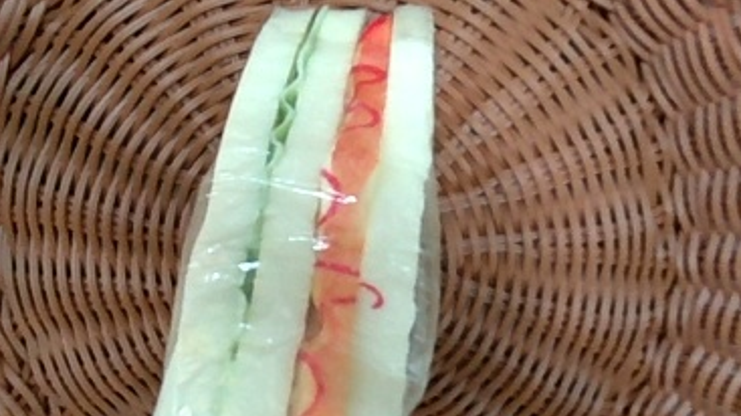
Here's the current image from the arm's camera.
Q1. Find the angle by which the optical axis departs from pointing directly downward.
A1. Roughly 10°

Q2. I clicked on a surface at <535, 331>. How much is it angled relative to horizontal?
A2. Roughly 3°

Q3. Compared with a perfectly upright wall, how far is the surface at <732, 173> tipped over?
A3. Roughly 26°

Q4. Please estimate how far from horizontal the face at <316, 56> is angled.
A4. Roughly 49°

